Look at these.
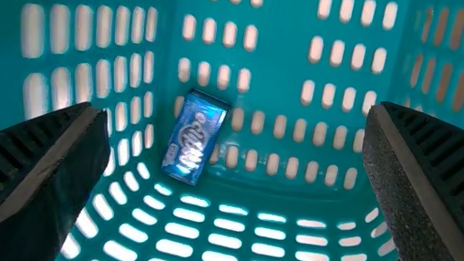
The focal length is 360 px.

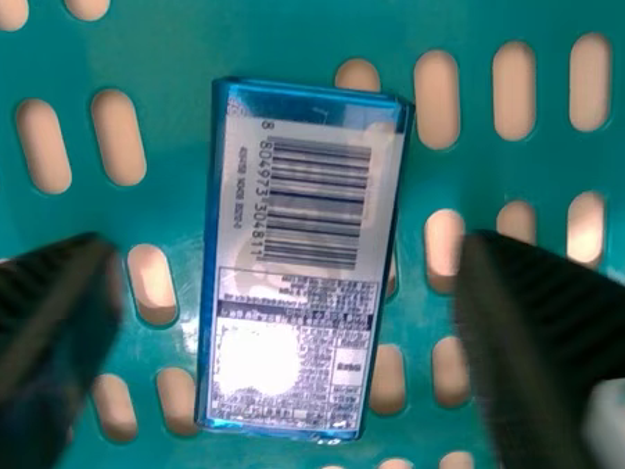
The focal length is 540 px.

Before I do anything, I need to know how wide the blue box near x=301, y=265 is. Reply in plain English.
The blue box near x=301, y=265 measures 0.039 m across.
